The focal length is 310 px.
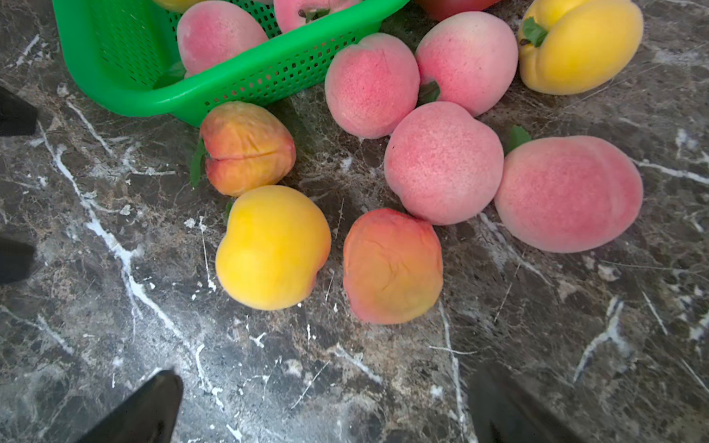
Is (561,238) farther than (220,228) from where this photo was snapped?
No

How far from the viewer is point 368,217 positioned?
0.714 ft

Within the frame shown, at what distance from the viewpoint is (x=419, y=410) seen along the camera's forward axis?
0.800ft

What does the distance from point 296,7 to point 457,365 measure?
0.947 feet

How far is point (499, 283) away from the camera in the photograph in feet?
0.865

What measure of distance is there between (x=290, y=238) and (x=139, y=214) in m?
0.172

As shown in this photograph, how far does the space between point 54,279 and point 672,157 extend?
0.545 metres

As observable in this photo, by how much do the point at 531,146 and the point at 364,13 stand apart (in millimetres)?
141

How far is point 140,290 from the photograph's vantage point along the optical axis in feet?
0.836

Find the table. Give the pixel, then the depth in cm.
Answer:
[606,339], 25.8 cm

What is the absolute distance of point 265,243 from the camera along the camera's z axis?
19.2 cm

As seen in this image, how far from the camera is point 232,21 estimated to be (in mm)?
219

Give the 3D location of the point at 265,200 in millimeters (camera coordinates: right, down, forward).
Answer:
(-59, -13, 200)

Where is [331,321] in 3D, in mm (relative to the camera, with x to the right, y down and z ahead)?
(-19, 74, 254)

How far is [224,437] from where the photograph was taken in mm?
236

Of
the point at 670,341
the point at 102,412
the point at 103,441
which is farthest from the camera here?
the point at 670,341

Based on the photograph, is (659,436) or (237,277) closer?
(237,277)

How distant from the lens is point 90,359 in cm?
24.3
